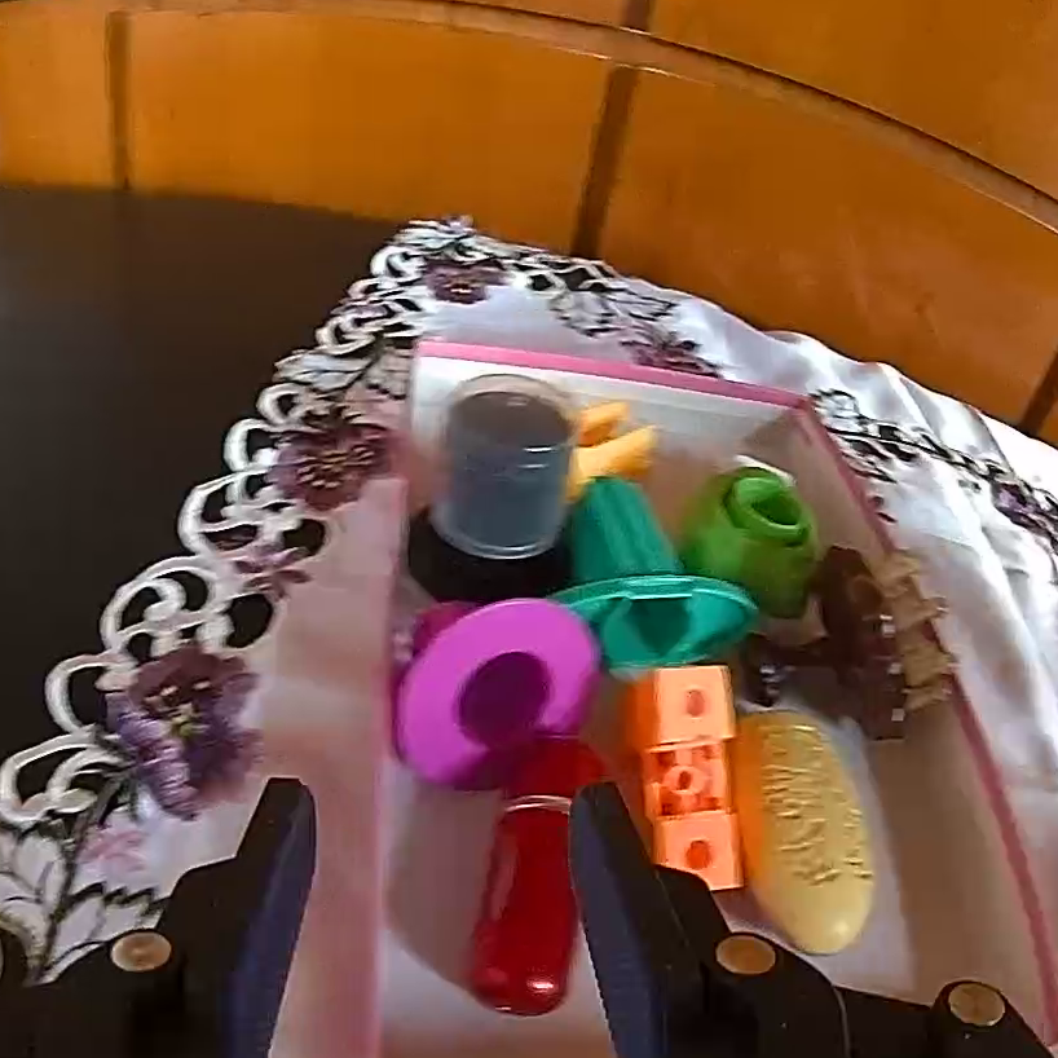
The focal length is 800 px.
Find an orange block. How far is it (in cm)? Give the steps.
Location: (677, 706)
Endpoints: (675, 667), (684, 745)
Size in pixels = √((684 − 675)² + (745 − 667)²) = 79 px
True size ≈ 2.1 cm
Depth = focal length × true size / size in pixels = 800 × 2.1 / 79 = 21.3 cm
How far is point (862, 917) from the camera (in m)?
0.18
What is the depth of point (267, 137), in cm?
52.7
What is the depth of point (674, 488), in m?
0.33
